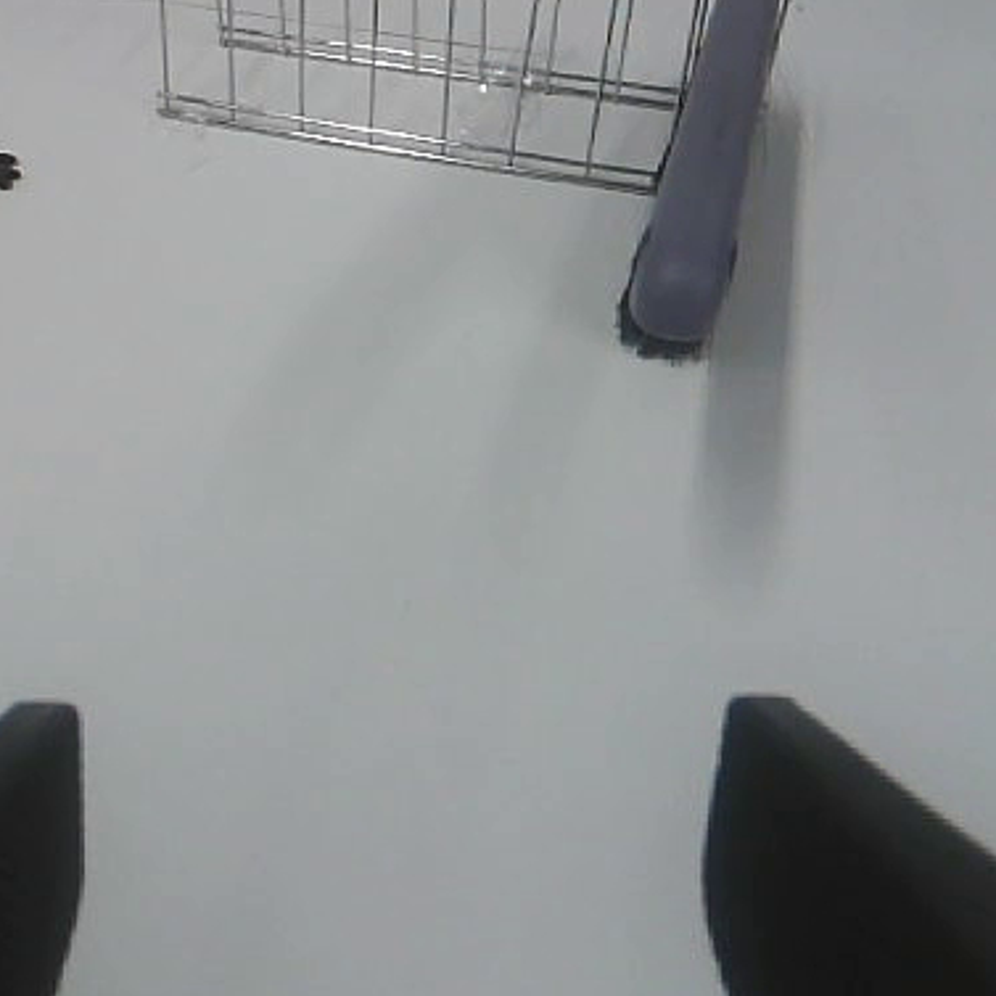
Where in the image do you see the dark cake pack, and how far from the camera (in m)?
Not found

